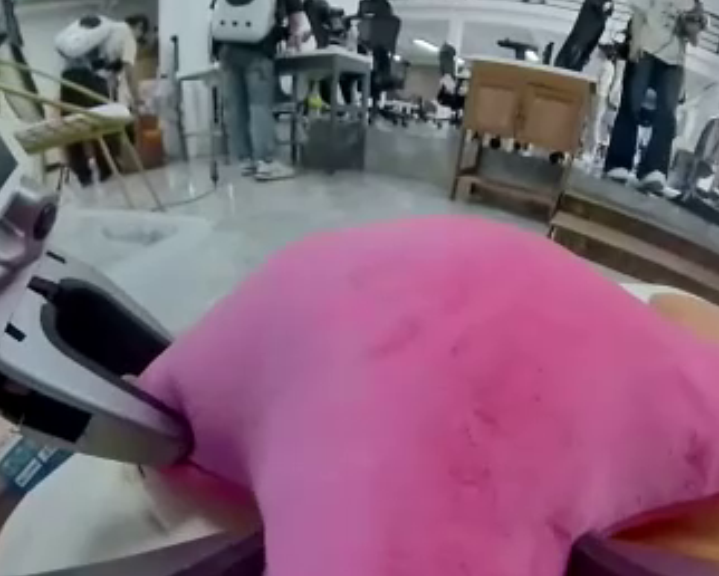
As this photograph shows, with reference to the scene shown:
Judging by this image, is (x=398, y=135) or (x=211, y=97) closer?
(x=398, y=135)

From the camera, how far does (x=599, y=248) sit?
4.160 ft

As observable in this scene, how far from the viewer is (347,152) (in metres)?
2.516

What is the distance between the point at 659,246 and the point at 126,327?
1.994 metres

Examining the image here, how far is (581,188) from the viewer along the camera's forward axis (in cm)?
169.0

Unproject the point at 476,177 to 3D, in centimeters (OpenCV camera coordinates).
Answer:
(67.6, -68.4, 195.1)

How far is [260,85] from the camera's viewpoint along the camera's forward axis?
217.7 centimetres

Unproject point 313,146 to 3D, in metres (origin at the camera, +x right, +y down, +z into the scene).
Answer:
(-0.356, -1.064, 2.559)

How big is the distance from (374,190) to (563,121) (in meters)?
1.074

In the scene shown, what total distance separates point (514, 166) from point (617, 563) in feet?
7.333

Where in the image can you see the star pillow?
[456,443]

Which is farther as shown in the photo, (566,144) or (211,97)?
(211,97)

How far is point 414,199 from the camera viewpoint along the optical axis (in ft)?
6.092

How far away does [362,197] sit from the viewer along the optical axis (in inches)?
71.97

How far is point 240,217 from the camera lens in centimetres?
149.0

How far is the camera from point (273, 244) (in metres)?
1.208

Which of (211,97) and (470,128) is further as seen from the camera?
(211,97)

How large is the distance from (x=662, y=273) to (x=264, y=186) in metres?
2.096
